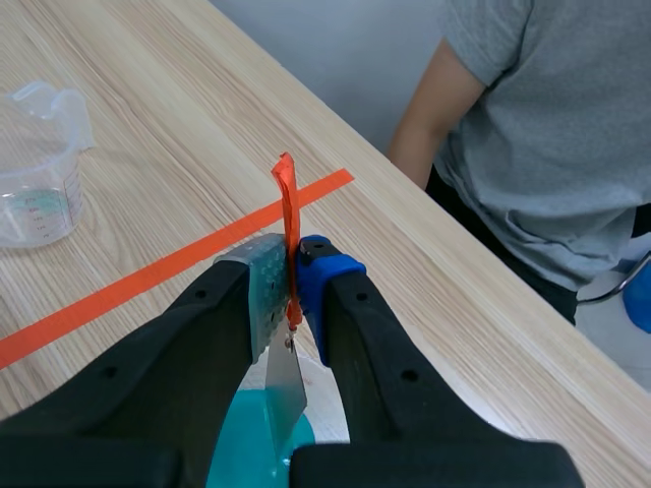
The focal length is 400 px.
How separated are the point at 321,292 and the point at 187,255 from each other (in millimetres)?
271

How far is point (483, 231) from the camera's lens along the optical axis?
68.2 cm

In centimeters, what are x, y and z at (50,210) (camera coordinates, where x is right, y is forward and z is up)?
(-20.3, 28.4, 2.3)

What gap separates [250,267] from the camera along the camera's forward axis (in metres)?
0.102

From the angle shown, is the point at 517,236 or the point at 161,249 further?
the point at 517,236

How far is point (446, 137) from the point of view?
0.715 meters

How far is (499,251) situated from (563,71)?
29.1 cm

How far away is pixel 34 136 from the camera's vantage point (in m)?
0.376

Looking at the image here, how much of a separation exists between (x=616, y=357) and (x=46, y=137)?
5.548ft

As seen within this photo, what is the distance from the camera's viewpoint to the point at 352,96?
3.107ft

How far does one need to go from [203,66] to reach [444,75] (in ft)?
1.111

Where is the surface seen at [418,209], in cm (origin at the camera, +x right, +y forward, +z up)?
(9.9, 45.4, 3.7)

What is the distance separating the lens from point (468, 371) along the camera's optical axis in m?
0.352

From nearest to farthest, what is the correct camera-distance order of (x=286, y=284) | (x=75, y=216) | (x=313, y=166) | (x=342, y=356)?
(x=342, y=356)
(x=286, y=284)
(x=75, y=216)
(x=313, y=166)

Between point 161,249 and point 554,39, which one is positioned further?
point 554,39

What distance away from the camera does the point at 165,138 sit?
0.417 metres

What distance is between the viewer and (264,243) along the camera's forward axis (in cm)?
12.0

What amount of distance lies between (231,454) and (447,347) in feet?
0.689

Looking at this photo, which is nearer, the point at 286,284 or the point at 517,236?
the point at 286,284

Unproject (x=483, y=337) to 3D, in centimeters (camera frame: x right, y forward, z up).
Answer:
(14.5, 37.7, -9.0)

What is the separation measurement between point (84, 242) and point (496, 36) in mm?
553

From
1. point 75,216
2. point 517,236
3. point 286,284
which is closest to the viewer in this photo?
point 286,284

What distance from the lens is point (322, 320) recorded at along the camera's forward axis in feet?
0.353
